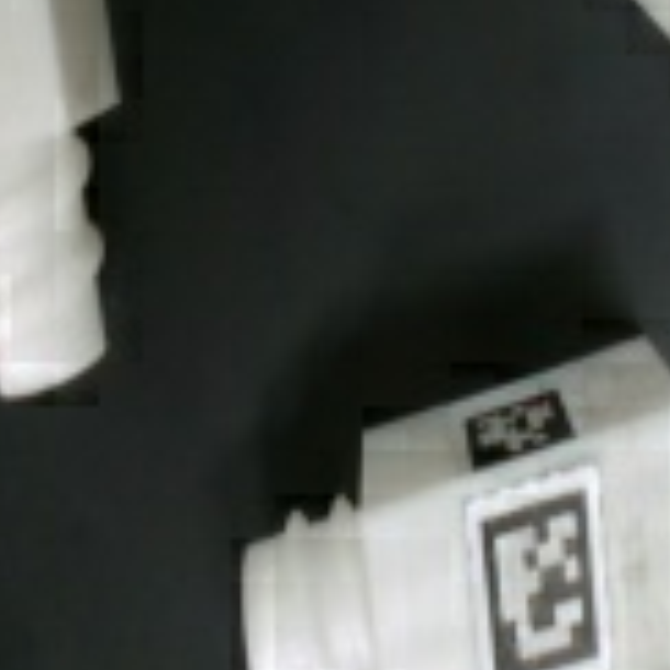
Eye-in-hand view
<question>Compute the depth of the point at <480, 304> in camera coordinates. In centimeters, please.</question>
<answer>19 centimeters</answer>
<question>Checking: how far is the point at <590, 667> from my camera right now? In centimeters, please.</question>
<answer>16 centimeters</answer>
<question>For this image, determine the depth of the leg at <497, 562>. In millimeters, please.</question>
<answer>160 millimeters</answer>
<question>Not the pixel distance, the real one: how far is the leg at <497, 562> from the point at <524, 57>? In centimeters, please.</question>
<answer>6 centimeters</answer>
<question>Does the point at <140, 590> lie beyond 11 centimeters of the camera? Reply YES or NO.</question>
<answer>YES</answer>
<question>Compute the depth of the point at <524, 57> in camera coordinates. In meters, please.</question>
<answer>0.18 meters</answer>
